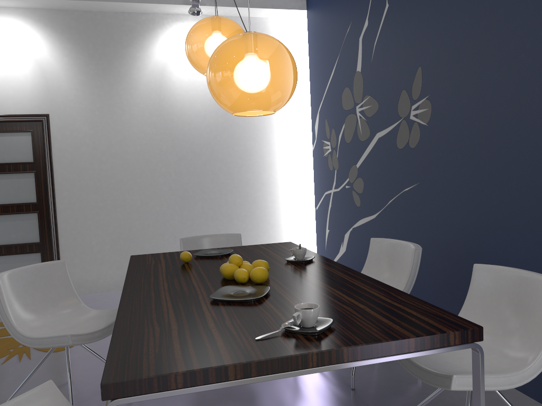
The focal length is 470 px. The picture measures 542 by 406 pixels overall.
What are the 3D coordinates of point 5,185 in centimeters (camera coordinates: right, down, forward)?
(-292, -19, 516)

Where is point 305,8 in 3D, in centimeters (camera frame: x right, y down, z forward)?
(41, -232, 557)

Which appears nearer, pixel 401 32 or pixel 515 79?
pixel 515 79

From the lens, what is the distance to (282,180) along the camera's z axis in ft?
19.4

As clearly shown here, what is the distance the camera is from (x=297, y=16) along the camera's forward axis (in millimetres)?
5769

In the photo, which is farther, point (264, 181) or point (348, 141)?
point (264, 181)

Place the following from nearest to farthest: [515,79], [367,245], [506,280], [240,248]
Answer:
[506,280] → [515,79] → [240,248] → [367,245]

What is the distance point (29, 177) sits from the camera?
5218 millimetres

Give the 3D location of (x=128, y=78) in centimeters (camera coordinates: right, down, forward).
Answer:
(-164, -143, 539)

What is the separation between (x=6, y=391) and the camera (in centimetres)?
294

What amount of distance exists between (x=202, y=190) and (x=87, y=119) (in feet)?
5.02

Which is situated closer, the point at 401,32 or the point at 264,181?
the point at 401,32

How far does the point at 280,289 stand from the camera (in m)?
2.03

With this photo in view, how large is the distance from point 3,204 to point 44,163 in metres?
0.62

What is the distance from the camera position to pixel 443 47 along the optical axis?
3106 millimetres

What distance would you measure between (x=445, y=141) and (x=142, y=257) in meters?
2.15

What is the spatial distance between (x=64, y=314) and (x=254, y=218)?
10.5ft

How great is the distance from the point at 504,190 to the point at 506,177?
0.08 meters

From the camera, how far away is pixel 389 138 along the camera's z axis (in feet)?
12.7

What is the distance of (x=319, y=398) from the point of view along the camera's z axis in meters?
2.66

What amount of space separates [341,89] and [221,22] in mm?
2486

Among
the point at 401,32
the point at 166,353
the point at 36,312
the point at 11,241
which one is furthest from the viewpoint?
the point at 11,241

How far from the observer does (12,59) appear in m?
5.09
